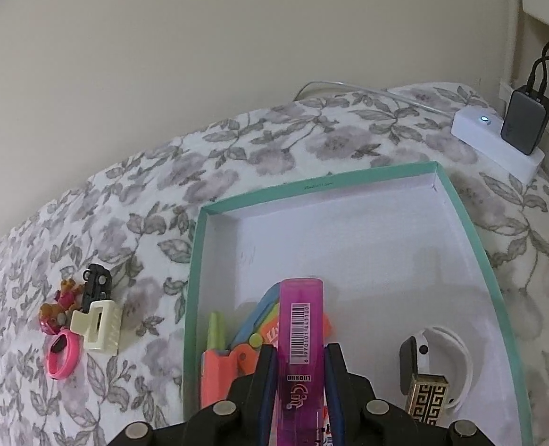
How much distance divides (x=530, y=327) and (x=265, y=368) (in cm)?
21.2

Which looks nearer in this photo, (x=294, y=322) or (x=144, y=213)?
(x=294, y=322)

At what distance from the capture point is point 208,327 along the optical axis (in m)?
0.204

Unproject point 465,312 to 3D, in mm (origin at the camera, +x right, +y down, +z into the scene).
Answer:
(143, 61, 175)

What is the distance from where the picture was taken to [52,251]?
0.401 m

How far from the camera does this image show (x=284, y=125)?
1.251 ft

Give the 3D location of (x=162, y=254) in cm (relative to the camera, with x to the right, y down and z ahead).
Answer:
(-12.3, 3.0, 30.1)

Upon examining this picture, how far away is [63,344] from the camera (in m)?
0.265

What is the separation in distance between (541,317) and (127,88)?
2.022 ft

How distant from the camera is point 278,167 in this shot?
1.081 feet

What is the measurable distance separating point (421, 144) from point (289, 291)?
26.8 cm

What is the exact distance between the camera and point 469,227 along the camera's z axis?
193mm

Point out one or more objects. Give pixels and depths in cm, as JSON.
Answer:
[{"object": "purple stick", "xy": [299, 364], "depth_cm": 11.0}, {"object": "orange case", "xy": [216, 376], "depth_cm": 16.7}, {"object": "tray", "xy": [461, 218], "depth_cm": 20.4}]

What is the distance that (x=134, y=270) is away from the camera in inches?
11.82

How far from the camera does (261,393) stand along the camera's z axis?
8.1 cm

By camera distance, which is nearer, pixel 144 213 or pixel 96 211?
pixel 144 213

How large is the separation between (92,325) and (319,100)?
16.08 inches

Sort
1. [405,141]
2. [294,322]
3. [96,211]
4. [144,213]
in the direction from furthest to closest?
[96,211]
[144,213]
[405,141]
[294,322]
